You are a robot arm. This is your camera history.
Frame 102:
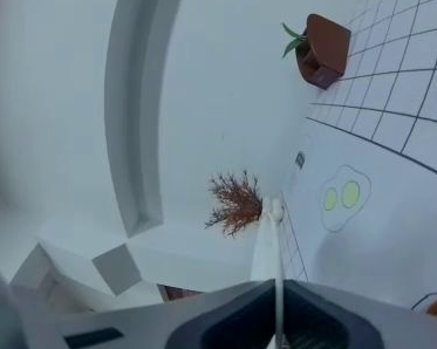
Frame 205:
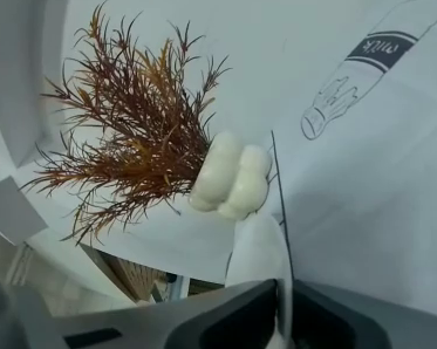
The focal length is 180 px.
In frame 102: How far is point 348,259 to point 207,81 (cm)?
~70.9 centimeters.
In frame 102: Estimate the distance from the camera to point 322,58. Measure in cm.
~31.9 centimeters.
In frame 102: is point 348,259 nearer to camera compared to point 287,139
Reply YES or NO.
YES.
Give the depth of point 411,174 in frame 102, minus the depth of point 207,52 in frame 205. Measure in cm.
-21.7 centimeters.
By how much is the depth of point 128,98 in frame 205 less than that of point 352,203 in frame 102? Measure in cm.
3.2 centimeters.
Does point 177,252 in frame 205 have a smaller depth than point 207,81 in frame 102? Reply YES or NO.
YES.
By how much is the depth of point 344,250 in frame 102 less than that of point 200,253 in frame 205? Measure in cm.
36.1 centimeters.
